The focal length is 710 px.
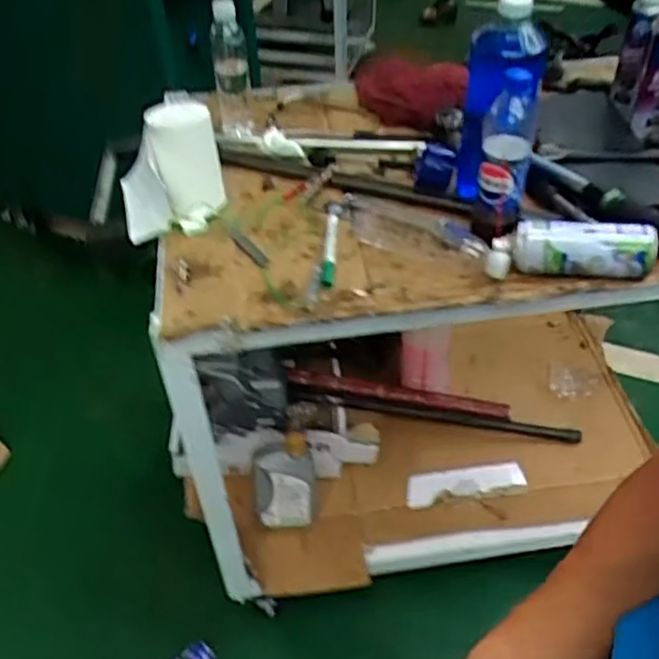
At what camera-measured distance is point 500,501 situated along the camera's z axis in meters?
1.431

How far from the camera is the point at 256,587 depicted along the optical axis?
50.67 inches

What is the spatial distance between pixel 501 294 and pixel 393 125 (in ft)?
1.281

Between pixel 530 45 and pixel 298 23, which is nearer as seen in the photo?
pixel 530 45

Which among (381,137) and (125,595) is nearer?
(381,137)

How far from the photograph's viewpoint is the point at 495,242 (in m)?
0.886

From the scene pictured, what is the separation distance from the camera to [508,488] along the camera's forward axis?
1.451 m

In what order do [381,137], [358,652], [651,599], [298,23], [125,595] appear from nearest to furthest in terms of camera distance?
[651,599] → [381,137] → [358,652] → [125,595] → [298,23]

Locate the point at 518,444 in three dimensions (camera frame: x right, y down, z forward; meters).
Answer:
(0.397, 0.243, 1.488)

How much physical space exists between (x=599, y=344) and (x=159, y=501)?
120.6 centimetres

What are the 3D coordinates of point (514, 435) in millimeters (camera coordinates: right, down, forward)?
(392, 223, 1497)

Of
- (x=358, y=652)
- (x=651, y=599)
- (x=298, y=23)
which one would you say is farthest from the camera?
(x=298, y=23)

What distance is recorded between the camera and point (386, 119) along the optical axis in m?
1.115

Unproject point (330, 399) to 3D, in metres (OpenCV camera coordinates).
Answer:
(0.002, 0.147, 1.496)

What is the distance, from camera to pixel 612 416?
158.1 cm

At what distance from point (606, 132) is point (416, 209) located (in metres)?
0.371

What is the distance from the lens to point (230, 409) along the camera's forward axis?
130.7 cm

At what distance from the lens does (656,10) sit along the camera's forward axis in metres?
0.970

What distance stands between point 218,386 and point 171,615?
80.2 cm

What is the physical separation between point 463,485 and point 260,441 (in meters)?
0.429

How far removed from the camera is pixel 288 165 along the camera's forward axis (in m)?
1.038

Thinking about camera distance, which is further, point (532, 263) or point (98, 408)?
point (98, 408)

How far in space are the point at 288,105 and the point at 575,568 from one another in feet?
2.993
